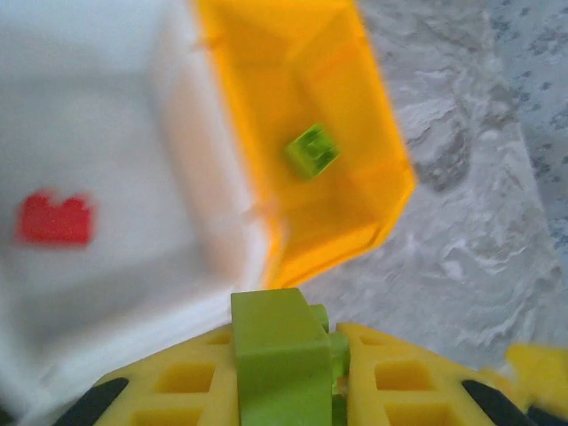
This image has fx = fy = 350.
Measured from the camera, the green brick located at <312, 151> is 270 mm away.
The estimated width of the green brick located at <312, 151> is 36 mm.
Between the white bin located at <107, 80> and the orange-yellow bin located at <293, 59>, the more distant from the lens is the orange-yellow bin.
